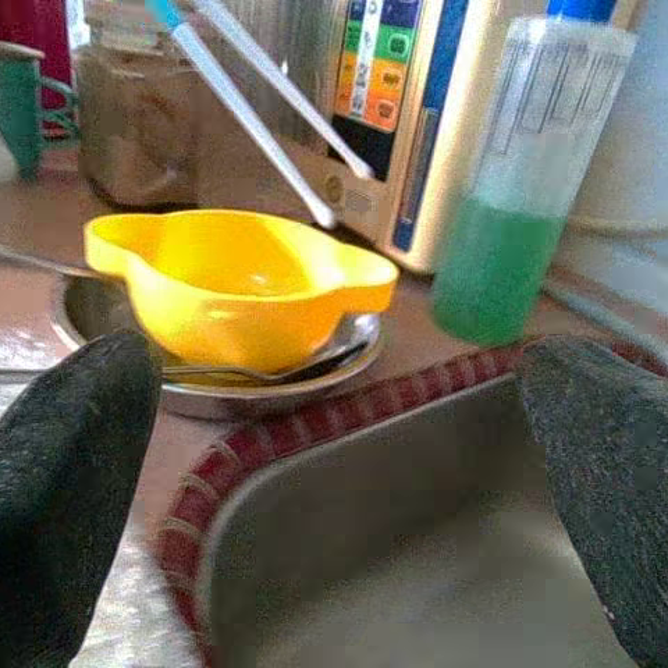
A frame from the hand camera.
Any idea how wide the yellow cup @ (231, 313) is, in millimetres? 126 millimetres
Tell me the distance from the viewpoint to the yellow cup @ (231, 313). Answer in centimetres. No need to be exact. 23 centimetres
